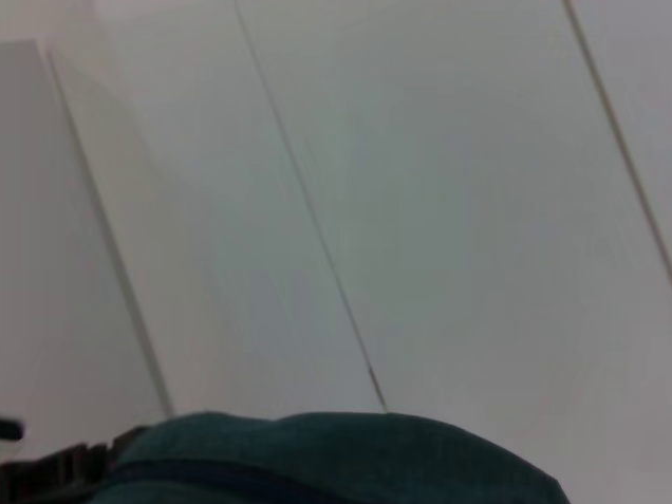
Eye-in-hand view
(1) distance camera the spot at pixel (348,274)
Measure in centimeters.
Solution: 68.3
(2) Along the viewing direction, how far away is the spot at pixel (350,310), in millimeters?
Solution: 696
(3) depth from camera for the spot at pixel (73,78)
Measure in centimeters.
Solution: 107.5
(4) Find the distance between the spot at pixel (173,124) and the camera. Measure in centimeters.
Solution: 87.2
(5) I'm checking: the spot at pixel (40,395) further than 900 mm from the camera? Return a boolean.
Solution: True
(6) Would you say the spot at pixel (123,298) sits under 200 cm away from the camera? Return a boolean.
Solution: True
